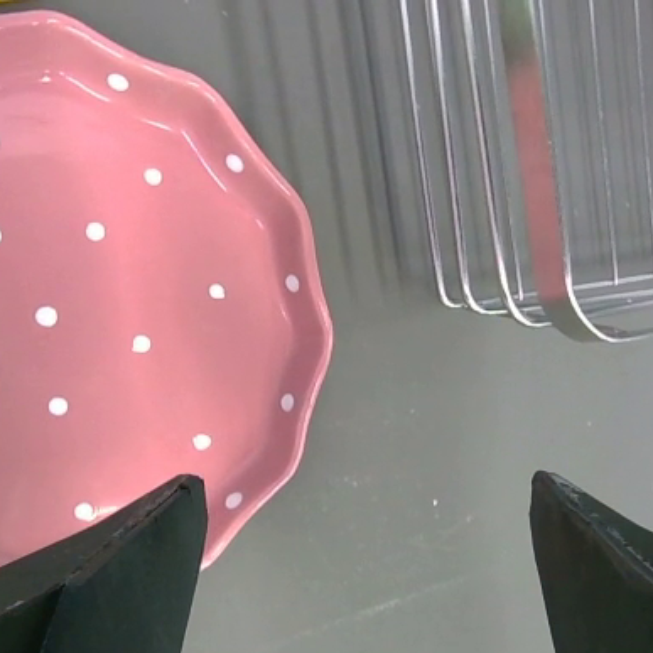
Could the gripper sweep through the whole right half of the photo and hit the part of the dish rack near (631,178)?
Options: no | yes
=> yes
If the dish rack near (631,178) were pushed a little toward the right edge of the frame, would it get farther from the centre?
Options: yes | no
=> yes
